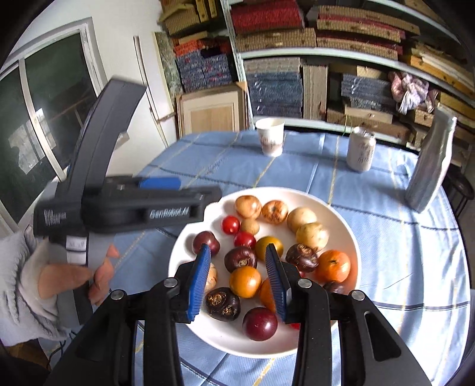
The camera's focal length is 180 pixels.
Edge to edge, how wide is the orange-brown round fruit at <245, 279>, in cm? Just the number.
4
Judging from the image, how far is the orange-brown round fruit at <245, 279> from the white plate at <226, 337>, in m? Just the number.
0.07
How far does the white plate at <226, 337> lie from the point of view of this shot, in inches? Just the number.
6
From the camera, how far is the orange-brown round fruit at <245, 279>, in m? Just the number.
0.19
